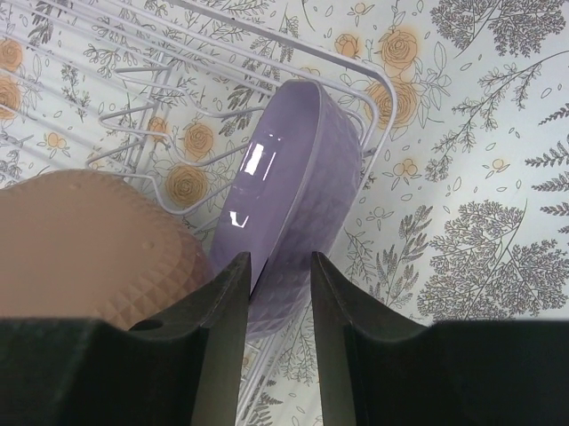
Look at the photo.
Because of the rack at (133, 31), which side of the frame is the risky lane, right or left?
Left.
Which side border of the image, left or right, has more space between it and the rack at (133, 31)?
Right.
